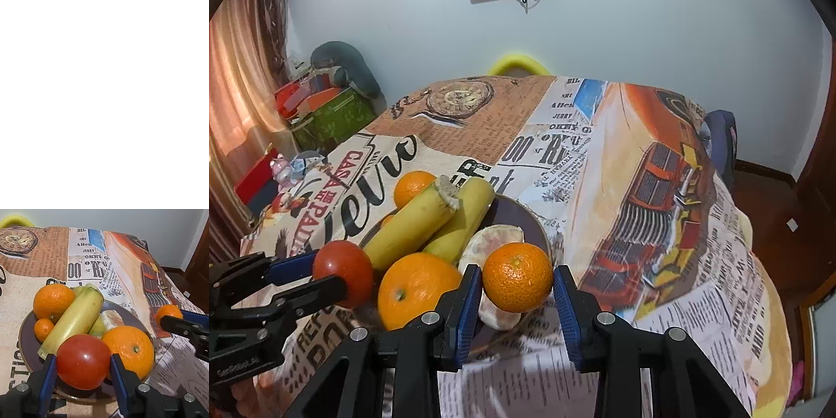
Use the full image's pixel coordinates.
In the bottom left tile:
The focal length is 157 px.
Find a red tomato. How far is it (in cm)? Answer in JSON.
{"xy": [84, 361], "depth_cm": 11.1}
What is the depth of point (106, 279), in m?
0.342
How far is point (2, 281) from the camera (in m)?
0.266
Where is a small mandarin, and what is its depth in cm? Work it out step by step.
Pixel: (44, 328)
Endpoints: (36, 337), (48, 319)
Size in the image = √((48 − 36)² + (337 − 319)²) = 22 px
Physical size ≈ 2.8 cm
Distance = focal length × physical size / size in the image = 157 × 2.8 / 22 = 20.0 cm
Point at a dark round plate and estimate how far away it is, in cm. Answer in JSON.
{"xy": [25, 347], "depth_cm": 18.2}
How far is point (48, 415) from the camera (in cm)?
14.6
